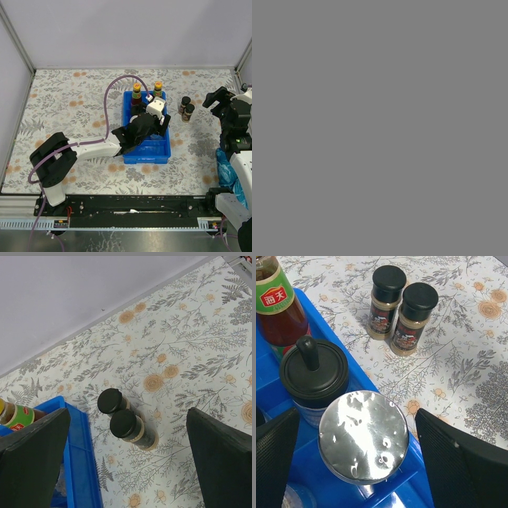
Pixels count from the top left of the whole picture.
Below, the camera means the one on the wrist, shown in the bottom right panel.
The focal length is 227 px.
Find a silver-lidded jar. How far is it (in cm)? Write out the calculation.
Location: (363, 435)
Edges: (363, 390), (363, 485)
Span in pixels = 485 - 390 = 95 px
Actual span ≈ 5.6 cm
Distance from the camera = focal length × actual span / span in pixels = 227 × 5.6 / 95 = 13.4 cm
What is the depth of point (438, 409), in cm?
31.1
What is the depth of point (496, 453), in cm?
7.7
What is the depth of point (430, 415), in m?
0.126
